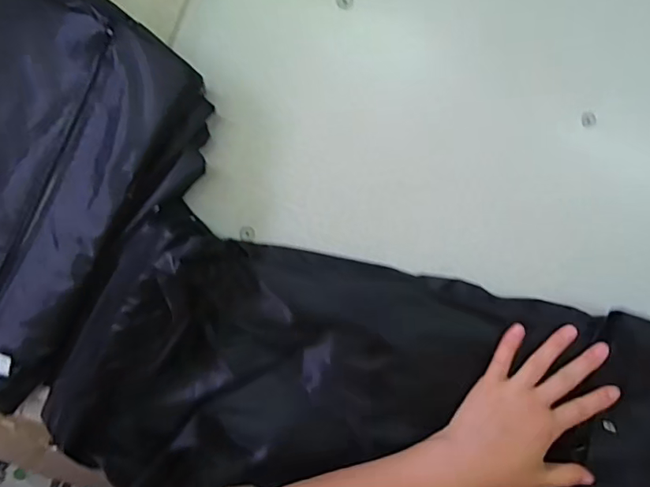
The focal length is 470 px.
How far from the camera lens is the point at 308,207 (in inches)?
17.09

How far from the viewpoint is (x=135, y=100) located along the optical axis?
38.4cm

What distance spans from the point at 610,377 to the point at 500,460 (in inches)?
4.91

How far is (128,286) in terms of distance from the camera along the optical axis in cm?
39.4

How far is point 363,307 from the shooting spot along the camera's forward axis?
417 millimetres

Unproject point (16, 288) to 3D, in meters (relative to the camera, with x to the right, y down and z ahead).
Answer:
(-0.247, 0.036, 0.423)

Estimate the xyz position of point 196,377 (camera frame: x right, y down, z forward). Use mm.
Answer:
(-107, 114, 429)

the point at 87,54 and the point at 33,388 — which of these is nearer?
the point at 87,54

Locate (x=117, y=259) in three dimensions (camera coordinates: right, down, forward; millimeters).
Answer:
(-160, 12, 397)

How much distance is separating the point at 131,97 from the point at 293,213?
157mm

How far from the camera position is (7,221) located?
16.67 inches

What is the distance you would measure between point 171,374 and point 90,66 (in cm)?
25.9

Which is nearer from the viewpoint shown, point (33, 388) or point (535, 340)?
point (535, 340)

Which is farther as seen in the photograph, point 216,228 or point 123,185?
point 216,228

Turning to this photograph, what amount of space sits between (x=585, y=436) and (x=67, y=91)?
0.530m

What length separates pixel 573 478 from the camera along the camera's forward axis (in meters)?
0.387

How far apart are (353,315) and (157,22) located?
0.298 meters

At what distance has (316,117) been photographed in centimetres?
42.2

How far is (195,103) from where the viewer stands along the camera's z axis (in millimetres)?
390

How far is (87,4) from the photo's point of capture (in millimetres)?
386

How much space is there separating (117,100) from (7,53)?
105mm
